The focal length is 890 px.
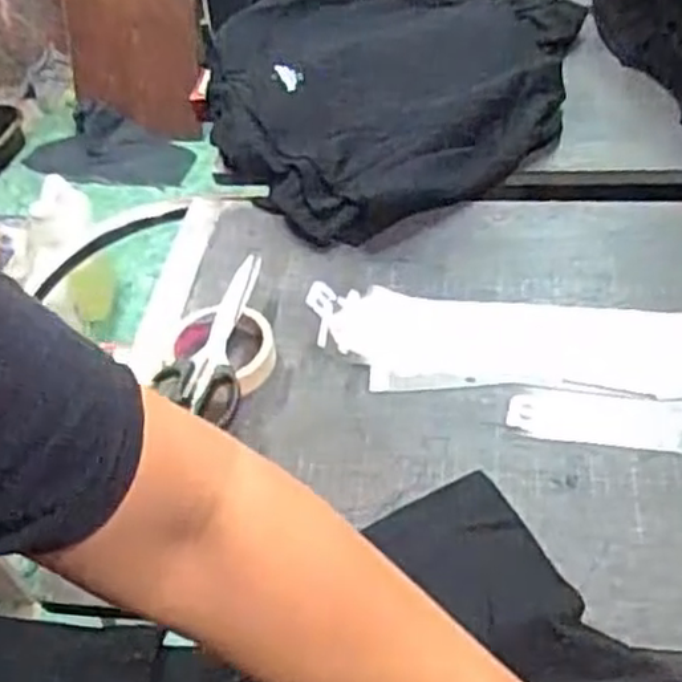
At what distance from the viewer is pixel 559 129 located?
0.971 meters

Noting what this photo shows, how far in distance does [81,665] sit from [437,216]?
519 millimetres

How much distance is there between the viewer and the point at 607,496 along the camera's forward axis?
645 mm

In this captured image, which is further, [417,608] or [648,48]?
[648,48]

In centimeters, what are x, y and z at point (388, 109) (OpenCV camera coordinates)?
(5.3, -26.0, 99.1)

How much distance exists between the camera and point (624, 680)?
529 millimetres

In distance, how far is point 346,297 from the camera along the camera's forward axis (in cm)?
78.5

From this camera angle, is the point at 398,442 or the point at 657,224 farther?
the point at 657,224

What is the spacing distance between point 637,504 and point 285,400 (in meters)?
0.283

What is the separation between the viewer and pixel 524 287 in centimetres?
82.1

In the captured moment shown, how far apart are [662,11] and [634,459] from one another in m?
0.590

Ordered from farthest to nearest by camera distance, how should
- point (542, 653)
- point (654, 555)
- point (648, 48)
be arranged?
point (648, 48) > point (654, 555) > point (542, 653)

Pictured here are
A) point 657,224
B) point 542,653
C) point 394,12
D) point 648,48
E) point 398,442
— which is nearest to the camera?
point 542,653

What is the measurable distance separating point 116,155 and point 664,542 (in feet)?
7.853

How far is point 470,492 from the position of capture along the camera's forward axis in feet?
2.145

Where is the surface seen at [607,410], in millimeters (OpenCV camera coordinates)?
(208, 54, 693)

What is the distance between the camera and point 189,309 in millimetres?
807

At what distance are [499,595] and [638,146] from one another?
545 mm

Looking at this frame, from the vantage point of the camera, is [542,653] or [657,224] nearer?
[542,653]

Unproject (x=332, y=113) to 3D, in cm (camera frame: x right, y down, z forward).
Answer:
(-0.9, -25.5, 99.1)

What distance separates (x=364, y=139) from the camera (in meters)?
0.932

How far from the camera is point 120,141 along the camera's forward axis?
2.659 m

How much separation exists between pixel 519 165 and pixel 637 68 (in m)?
0.238
